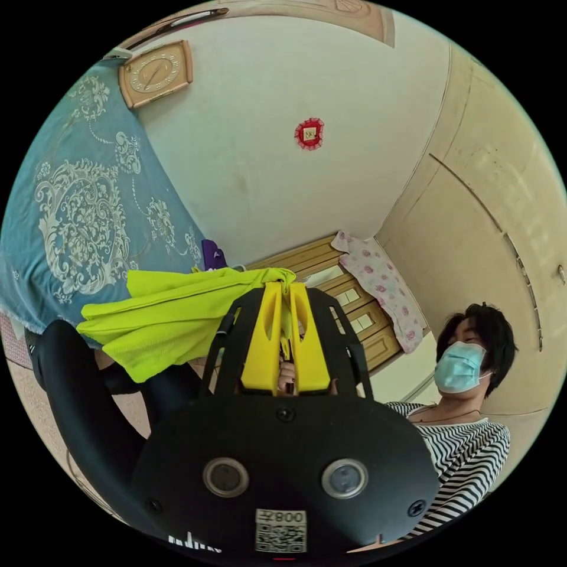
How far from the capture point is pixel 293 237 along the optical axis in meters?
2.095

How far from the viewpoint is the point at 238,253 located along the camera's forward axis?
76.06 inches

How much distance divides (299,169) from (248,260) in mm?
1295

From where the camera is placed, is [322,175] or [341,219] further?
[341,219]

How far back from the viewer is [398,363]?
1.600 metres

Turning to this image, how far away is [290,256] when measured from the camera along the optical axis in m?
2.209

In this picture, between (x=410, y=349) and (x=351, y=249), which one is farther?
(x=351, y=249)

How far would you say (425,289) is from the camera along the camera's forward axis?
6.837 feet

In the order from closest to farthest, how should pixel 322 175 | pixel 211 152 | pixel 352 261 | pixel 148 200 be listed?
pixel 148 200 → pixel 211 152 → pixel 322 175 → pixel 352 261

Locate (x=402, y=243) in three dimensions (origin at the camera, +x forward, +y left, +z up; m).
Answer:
(2.324, -1.965, 0.761)

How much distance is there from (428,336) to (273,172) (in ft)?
8.562

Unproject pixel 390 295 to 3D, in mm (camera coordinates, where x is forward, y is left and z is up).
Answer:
(1759, -1251, -79)

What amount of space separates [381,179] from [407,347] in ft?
6.735

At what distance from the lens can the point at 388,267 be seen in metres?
1.997

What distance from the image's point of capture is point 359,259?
6.757ft

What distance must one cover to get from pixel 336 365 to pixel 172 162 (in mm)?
1351

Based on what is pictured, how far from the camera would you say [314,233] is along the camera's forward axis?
2.178m

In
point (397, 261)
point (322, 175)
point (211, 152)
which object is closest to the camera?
point (211, 152)

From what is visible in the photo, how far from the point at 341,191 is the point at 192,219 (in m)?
1.551

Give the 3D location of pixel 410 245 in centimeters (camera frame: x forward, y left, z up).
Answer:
(217.0, -200.1, 69.9)

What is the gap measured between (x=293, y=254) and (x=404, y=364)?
2.013 m

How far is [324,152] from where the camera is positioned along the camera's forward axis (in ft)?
3.686

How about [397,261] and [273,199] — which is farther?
[397,261]
